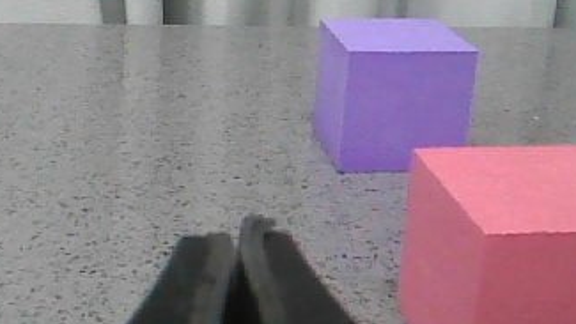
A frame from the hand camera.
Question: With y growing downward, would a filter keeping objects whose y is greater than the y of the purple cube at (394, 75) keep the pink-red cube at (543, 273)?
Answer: yes

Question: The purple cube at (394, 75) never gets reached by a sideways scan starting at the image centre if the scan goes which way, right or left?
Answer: left

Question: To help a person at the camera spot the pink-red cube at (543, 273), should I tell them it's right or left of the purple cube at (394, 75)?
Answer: right

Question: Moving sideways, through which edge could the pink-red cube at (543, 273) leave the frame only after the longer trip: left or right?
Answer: left

